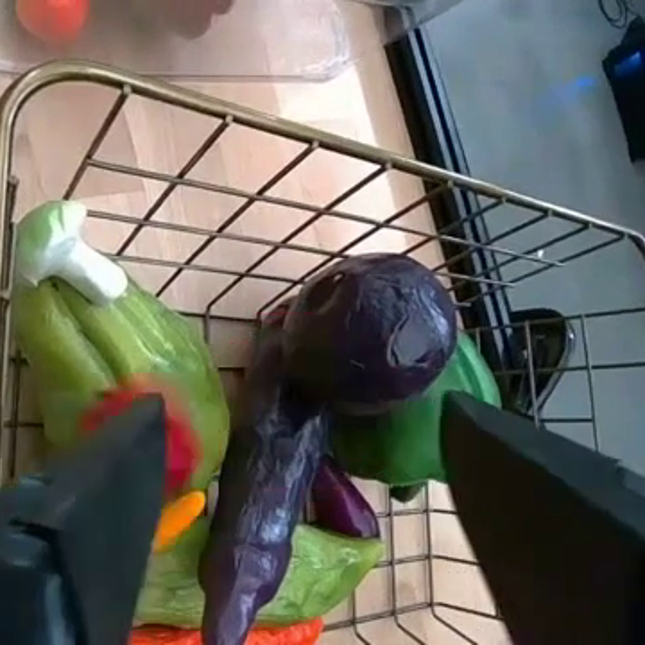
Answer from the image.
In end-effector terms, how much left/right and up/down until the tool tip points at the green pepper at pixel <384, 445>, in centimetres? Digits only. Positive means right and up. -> (5.2, -9.0)
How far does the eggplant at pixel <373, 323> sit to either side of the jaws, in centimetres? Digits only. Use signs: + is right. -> 3.5
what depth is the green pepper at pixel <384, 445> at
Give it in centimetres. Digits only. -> 26.5
